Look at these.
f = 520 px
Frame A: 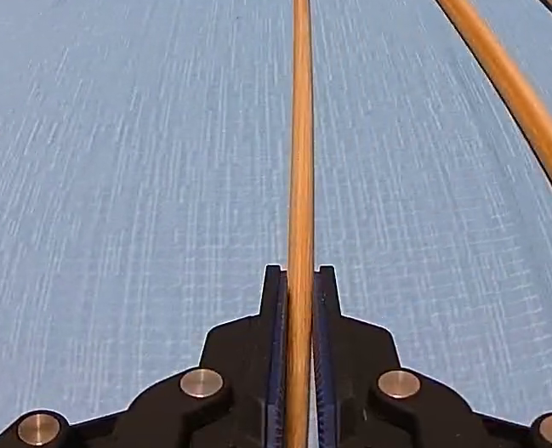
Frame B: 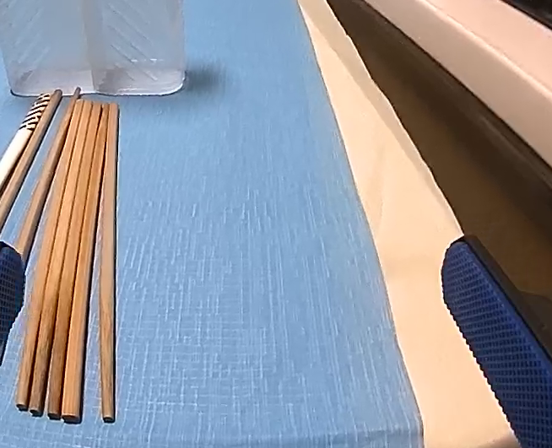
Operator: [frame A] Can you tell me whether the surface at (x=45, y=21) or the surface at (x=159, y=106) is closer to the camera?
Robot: the surface at (x=159, y=106)
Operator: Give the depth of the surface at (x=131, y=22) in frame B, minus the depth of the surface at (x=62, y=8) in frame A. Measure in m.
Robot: 0.113 meters
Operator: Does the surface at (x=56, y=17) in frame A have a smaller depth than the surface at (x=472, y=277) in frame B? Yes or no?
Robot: no
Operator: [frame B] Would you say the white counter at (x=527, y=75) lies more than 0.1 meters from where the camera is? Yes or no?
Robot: yes
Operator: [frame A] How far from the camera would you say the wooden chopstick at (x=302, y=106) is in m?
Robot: approximately 0.174 meters
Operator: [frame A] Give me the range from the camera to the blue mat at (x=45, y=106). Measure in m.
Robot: approximately 0.178 meters
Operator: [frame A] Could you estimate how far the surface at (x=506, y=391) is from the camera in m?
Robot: approximately 0.115 meters
